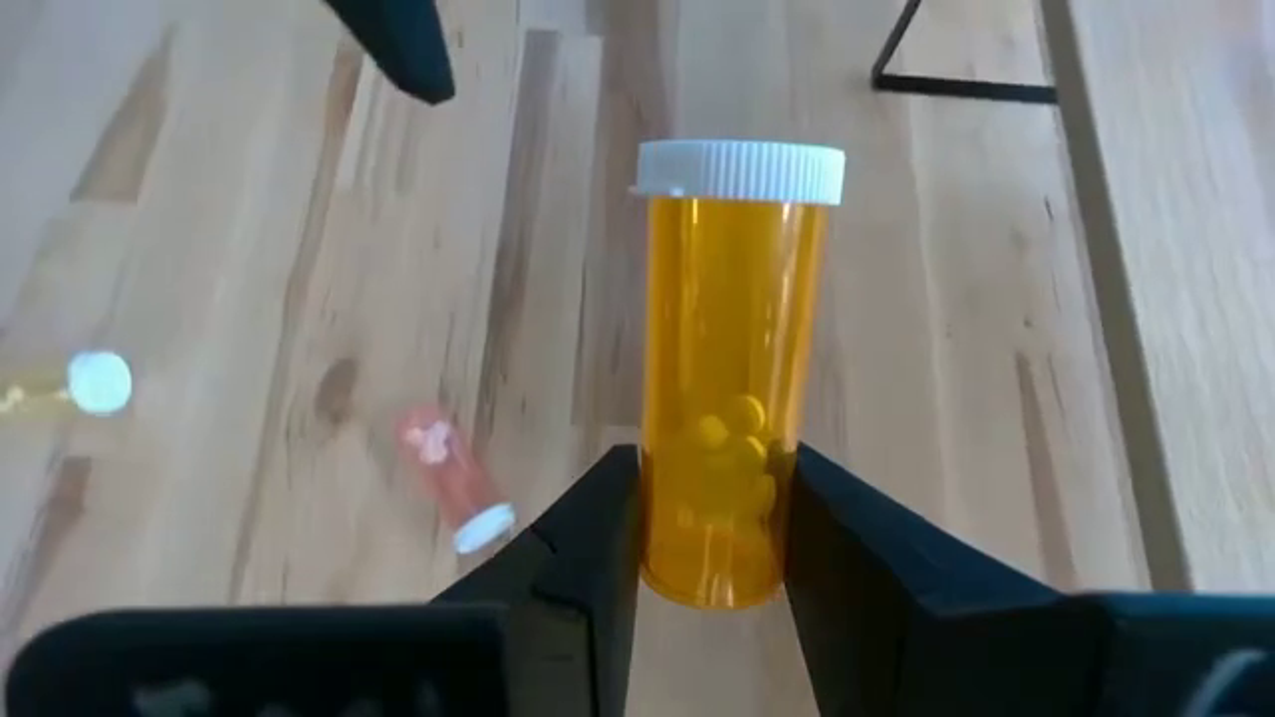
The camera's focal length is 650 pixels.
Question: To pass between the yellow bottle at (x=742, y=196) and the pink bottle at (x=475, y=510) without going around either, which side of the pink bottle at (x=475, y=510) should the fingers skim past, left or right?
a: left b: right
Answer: b

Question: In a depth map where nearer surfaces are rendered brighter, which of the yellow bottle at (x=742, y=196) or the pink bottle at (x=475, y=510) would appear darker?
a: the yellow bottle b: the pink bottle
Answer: b

